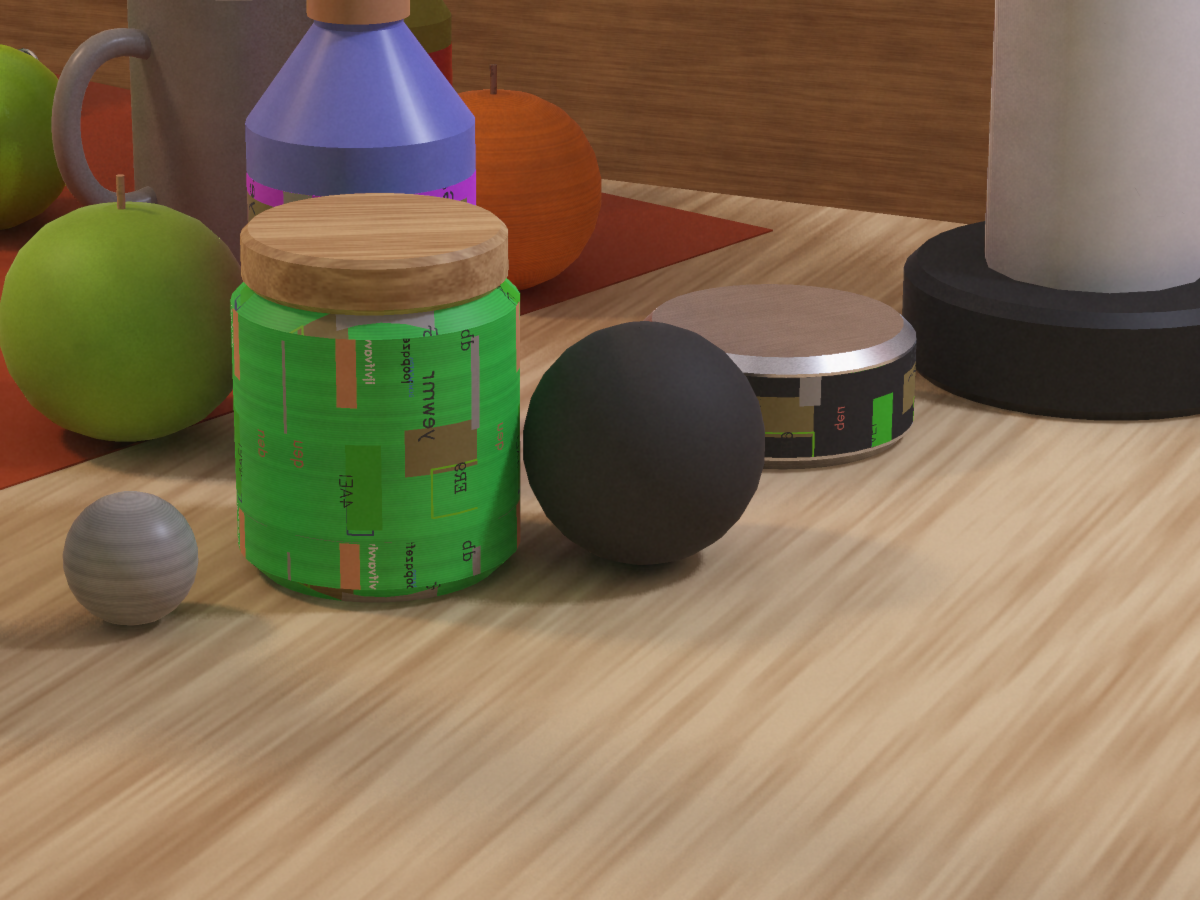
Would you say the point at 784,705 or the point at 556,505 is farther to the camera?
the point at 556,505

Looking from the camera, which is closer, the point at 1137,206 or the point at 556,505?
the point at 556,505

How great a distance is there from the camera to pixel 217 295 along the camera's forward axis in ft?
3.296

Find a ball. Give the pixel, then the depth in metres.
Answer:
(130,558), 0.871 metres

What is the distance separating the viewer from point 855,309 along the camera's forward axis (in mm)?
1046

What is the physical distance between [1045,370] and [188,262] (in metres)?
0.266

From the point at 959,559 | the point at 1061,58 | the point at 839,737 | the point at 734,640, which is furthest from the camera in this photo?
the point at 1061,58

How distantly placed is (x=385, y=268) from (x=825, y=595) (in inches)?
5.90

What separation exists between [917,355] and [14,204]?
1.148ft

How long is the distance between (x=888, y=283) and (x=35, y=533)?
14.39 inches

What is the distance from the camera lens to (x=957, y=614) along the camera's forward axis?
2.959 feet

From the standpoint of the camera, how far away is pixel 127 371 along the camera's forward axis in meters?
0.993

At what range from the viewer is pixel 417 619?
897 mm

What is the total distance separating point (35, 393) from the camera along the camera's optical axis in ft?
3.307

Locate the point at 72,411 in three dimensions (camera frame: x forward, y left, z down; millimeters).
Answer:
(1005, 156, -11)

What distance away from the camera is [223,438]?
1035mm

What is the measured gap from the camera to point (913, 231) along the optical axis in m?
1.264

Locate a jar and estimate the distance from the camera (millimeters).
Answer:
(376, 396), 883 millimeters

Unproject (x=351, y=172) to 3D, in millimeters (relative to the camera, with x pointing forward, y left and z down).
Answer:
(964, 71, -79)
